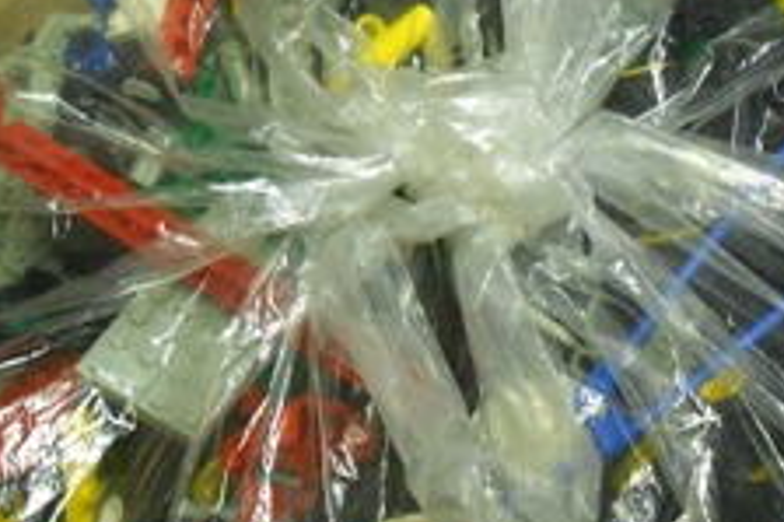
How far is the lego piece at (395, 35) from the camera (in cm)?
29.7
